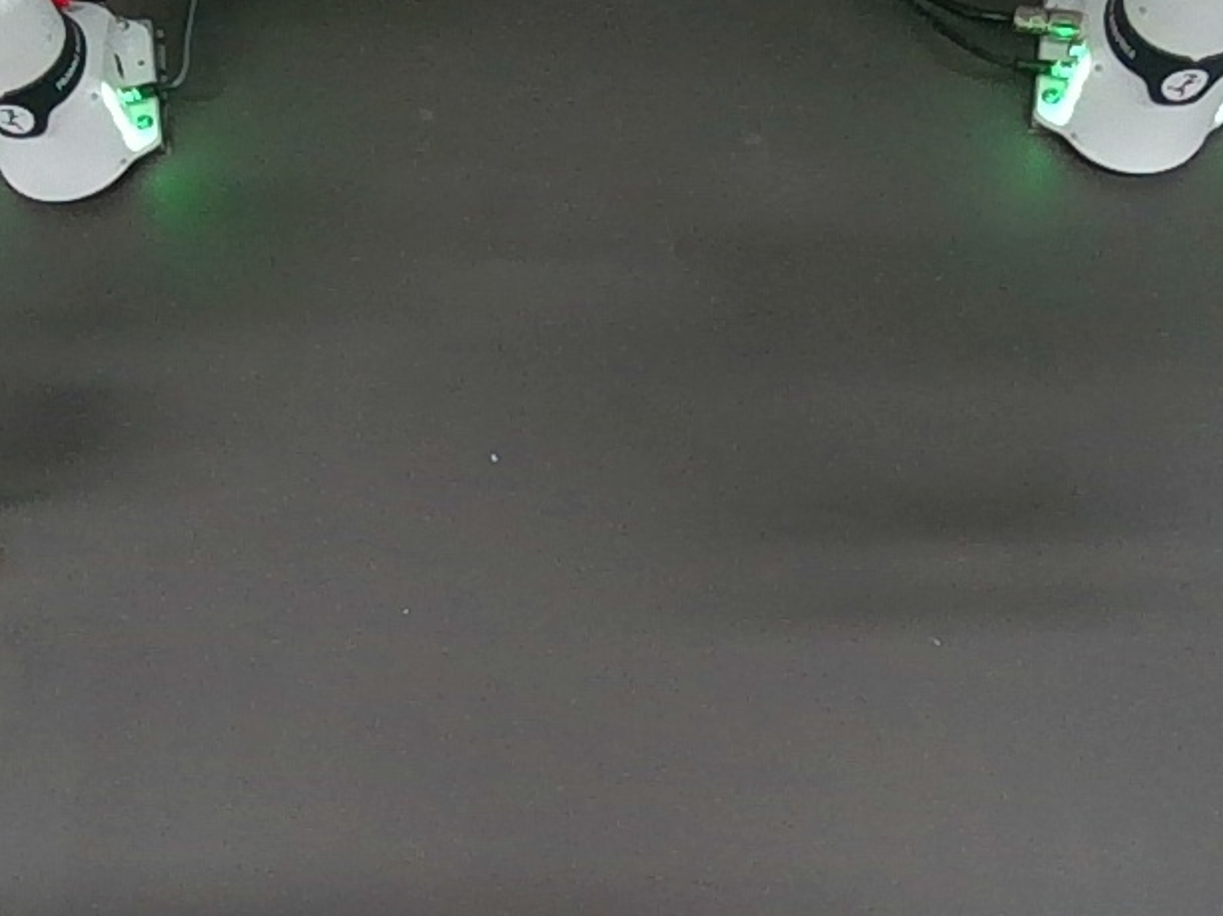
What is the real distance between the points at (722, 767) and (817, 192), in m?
0.561
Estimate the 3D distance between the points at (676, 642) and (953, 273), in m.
0.439
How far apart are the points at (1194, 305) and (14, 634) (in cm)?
108.2
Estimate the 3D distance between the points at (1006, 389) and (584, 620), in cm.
43.1
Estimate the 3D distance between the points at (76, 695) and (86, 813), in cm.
10.1
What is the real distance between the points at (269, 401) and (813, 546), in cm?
50.6
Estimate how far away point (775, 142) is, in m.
1.244
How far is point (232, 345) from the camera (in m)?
1.200
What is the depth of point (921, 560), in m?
1.101
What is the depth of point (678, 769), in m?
1.049
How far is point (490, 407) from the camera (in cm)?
117.2
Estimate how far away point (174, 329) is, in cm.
121.0
